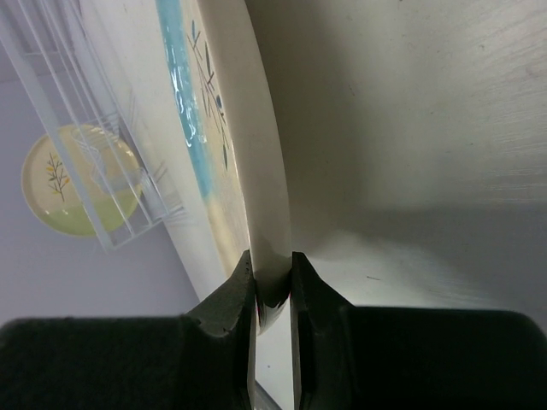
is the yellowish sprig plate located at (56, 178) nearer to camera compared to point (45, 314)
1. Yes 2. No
1. Yes
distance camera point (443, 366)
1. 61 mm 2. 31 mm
2. 31 mm
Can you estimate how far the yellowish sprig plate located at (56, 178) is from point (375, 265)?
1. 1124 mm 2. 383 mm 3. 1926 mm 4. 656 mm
4. 656 mm
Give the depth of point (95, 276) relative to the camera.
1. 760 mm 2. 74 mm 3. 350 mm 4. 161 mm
1. 760 mm
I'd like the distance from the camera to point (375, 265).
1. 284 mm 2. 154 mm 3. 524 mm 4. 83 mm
2. 154 mm
